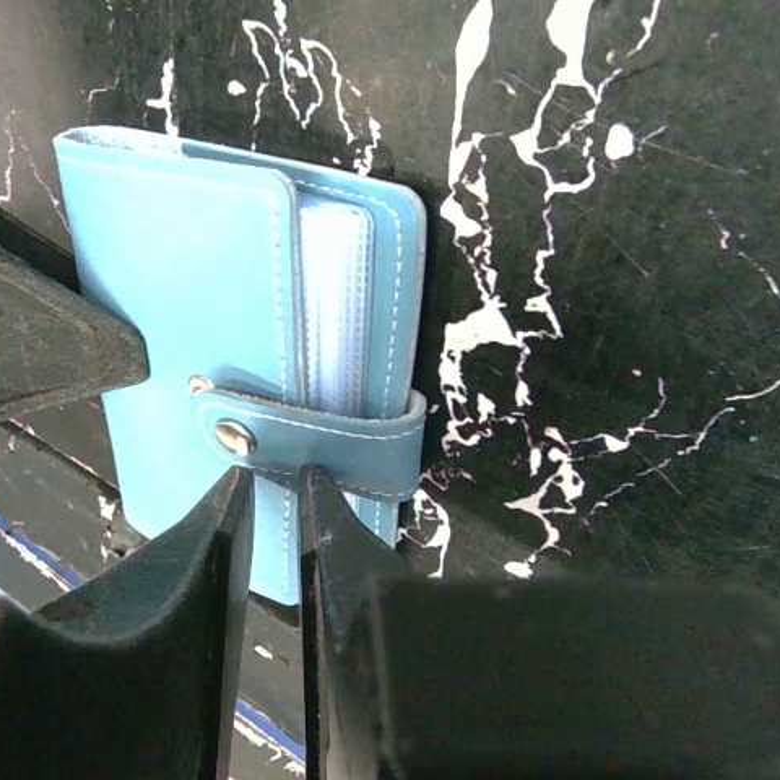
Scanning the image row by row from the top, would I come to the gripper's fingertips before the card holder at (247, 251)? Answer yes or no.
No.
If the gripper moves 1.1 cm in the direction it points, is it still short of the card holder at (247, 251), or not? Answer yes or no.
yes
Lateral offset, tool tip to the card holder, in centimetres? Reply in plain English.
For the fingers to line up with the card holder, the hand should shift 0.3 cm to the left.
